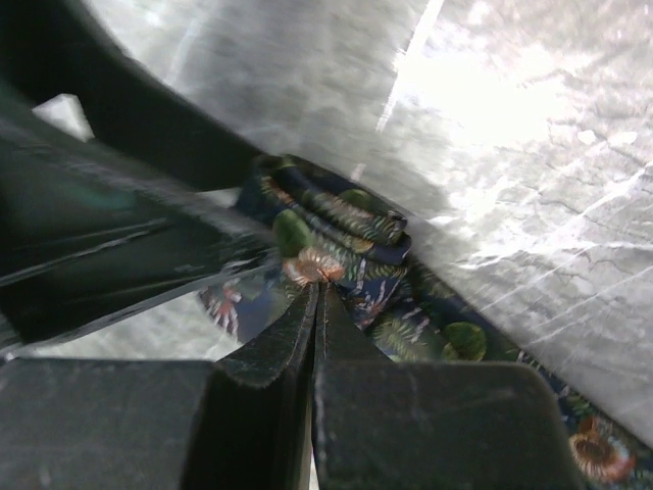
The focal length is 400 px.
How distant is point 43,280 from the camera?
116mm

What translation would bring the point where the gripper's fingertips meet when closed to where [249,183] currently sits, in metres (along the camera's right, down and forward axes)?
(-0.029, -0.043, 0.013)

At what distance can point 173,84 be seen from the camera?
0.23 metres

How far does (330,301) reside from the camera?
12.2 cm

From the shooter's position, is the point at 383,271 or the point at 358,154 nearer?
the point at 383,271

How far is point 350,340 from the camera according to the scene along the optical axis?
9.1 cm

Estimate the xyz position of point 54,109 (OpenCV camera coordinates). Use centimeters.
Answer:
(-19.9, -9.5, 28.2)

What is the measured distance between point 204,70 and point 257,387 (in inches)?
8.21

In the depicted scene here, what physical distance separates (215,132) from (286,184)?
0.05 meters

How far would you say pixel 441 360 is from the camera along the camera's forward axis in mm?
158

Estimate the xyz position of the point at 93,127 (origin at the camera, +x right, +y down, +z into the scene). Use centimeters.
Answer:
(-10.3, -5.0, 17.0)

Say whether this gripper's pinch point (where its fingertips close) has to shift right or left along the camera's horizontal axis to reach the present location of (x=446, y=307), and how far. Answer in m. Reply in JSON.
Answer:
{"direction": "right", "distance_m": 0.050}

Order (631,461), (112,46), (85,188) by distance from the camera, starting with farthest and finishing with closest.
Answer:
(112,46)
(631,461)
(85,188)

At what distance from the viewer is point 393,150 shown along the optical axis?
164 mm

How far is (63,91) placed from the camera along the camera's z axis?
0.16 meters

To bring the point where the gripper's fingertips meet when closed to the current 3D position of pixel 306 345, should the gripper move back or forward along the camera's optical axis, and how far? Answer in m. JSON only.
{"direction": "back", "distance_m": 0.061}

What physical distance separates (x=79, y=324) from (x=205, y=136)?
0.313 feet

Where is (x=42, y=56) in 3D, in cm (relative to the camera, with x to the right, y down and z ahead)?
(-11.1, -7.1, 15.0)

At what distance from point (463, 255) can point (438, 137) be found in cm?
4.7

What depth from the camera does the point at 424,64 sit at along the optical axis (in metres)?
0.15

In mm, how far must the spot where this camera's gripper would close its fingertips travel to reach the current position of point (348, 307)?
12

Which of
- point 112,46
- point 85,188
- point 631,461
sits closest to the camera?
point 85,188

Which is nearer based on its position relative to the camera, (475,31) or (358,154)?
(475,31)

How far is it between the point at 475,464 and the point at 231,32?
0.711 feet

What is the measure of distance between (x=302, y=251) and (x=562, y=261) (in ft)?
0.30

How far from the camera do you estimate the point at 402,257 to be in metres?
0.15

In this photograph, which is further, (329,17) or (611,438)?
(329,17)
